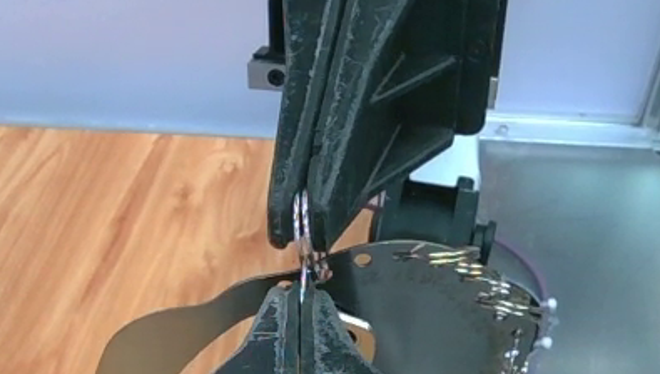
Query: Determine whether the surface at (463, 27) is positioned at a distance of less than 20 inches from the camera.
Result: Yes
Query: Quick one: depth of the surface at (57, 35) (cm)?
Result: 84.8 centimetres
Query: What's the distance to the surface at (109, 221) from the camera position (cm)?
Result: 72.7 centimetres
